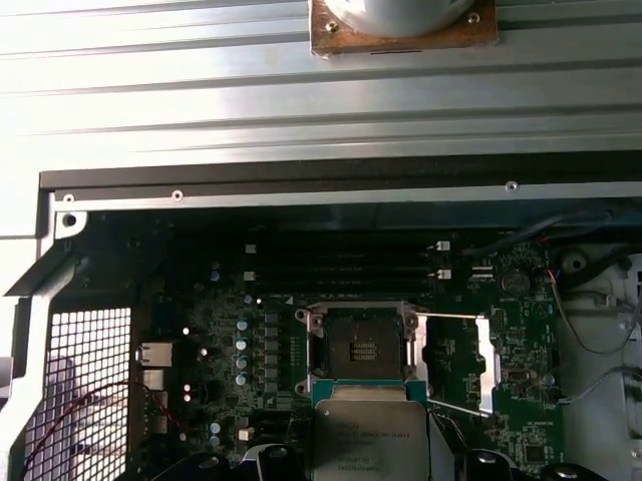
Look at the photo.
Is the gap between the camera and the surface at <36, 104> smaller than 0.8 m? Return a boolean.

True

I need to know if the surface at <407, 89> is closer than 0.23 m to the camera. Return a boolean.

False

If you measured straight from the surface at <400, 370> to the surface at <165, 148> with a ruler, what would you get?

The surface at <165, 148> lies at a distance from the surface at <400, 370> of about 0.272 m.

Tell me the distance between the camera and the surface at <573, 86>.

The distance from the camera to the surface at <573, 86> is 0.328 m.

